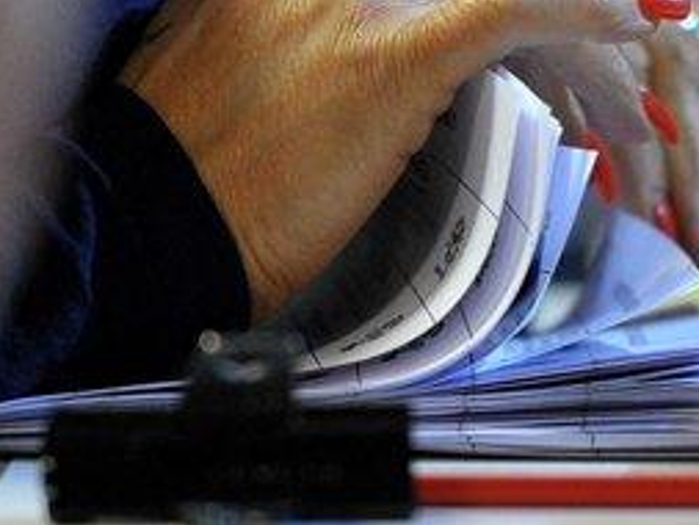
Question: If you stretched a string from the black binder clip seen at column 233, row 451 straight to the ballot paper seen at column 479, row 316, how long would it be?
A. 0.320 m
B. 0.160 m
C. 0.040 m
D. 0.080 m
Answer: D

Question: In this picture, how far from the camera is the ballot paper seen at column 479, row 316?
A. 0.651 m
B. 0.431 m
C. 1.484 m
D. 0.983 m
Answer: A

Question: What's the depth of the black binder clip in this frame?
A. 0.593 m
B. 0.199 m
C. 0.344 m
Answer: A

